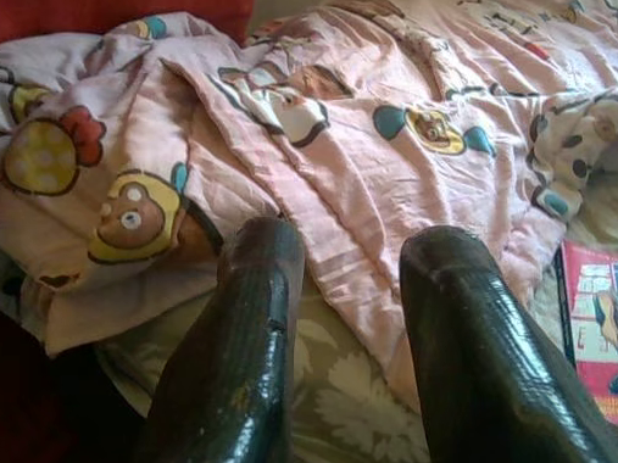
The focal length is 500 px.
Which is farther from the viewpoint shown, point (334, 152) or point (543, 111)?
point (543, 111)

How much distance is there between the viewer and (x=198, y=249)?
38.2cm

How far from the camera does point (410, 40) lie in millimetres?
820

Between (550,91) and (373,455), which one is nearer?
(373,455)

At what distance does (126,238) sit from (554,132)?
49.4 centimetres

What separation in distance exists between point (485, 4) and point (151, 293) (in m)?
1.055

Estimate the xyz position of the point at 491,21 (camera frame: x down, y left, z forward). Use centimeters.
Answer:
(-45.0, -39.2, 103.9)

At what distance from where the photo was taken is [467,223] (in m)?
0.468

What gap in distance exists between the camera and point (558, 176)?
1.826 feet

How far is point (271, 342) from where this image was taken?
0.064 metres

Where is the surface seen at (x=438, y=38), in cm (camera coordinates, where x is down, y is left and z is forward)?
(-32.8, -22.0, 82.9)

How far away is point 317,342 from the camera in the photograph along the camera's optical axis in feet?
1.306

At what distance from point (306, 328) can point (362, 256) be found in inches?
2.99

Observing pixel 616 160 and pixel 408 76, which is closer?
pixel 616 160

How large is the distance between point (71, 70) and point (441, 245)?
49.3 cm

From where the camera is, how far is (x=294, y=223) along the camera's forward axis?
401 mm

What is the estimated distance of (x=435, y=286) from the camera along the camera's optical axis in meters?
0.080

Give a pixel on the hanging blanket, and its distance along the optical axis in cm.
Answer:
(327, 138), 47.2 cm
